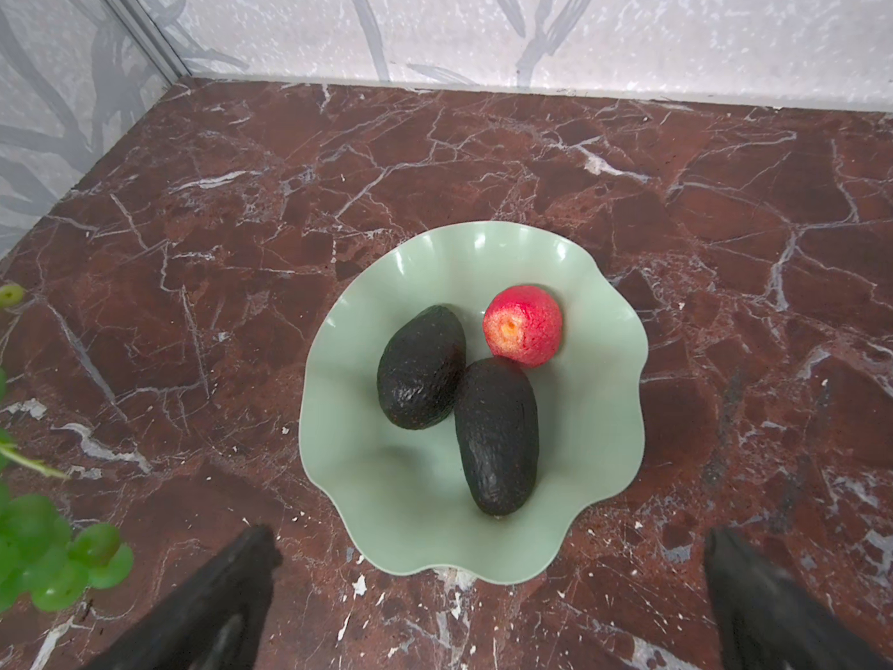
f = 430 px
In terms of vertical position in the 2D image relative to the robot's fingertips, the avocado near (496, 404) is further up.
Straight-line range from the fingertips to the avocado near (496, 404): 17.7 cm.
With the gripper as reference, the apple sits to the right.
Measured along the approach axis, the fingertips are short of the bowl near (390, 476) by 14.5 cm.
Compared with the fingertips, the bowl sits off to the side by 5.9 cm to the left.
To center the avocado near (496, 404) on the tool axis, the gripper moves 1.1 cm to the right and 9.0 cm down.
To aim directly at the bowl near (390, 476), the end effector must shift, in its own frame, down.
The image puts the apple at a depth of 29.6 cm.
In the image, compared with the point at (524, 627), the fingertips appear higher.
